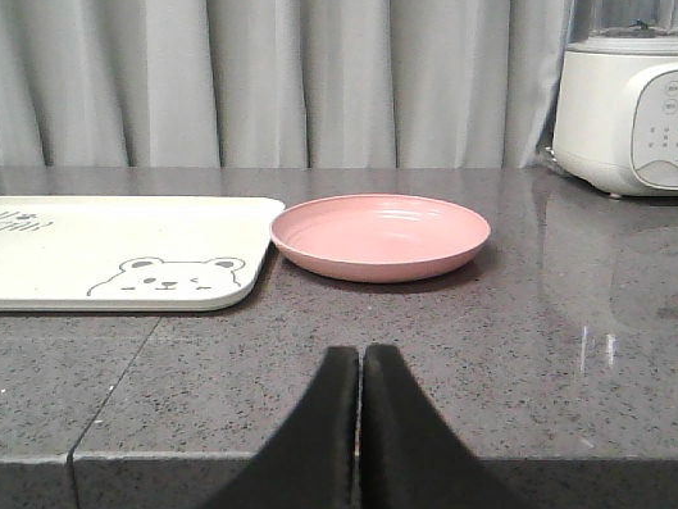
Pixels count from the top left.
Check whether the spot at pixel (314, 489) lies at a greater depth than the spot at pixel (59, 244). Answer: no
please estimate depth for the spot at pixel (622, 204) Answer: approx. 727 millimetres
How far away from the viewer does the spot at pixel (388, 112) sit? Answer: approx. 893 millimetres
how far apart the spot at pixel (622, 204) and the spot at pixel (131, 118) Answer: approx. 669 millimetres
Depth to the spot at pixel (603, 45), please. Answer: approx. 718 millimetres
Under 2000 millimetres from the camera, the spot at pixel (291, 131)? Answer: yes
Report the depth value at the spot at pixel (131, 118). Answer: approx. 921 millimetres
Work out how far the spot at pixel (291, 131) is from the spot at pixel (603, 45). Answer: approx. 422 millimetres
